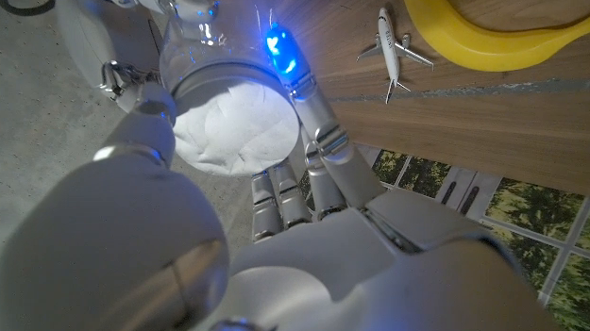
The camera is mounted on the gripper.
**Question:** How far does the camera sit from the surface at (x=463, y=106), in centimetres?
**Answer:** 35.7 centimetres

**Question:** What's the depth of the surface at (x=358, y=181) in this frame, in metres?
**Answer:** 0.097 metres

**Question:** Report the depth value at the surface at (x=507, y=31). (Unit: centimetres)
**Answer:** 23.4 centimetres

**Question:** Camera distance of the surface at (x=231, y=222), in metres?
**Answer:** 0.966 metres

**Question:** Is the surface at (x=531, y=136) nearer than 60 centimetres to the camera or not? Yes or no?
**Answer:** Yes

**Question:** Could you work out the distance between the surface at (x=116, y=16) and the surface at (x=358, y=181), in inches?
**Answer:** 9.0 inches

